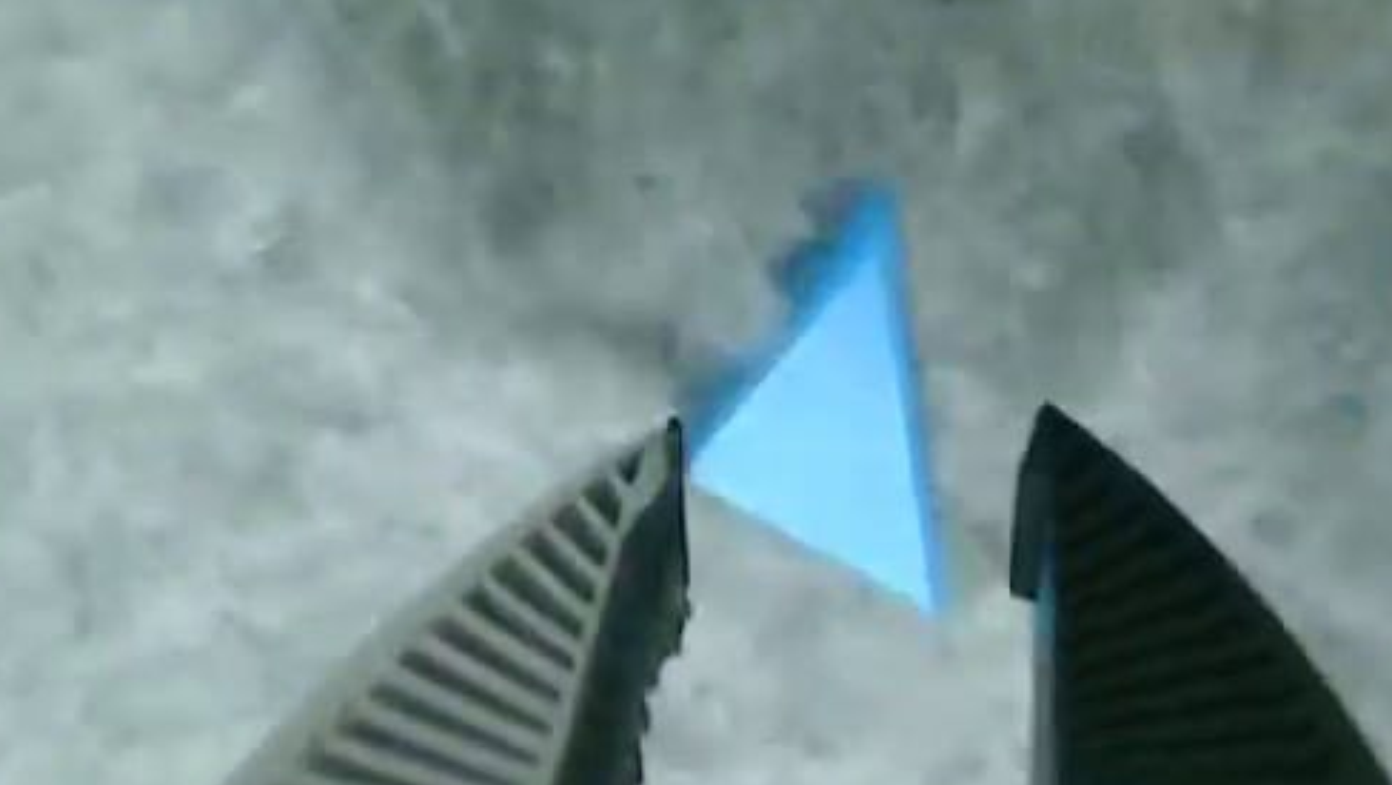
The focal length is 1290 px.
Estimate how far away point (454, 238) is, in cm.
11.8
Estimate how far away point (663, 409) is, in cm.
12.8
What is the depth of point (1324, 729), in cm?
8.8
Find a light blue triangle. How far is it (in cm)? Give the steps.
Pixel: (831, 415)
Endpoints: (686, 426), (923, 393)
Apparent size = sqrt((923 - 686)^2 + (426 - 393)^2) = 239 px
Real size ≈ 2.4 cm
Depth = focal length * real size / apparent size = 1290 * 2.4 / 239 = 13.0 cm
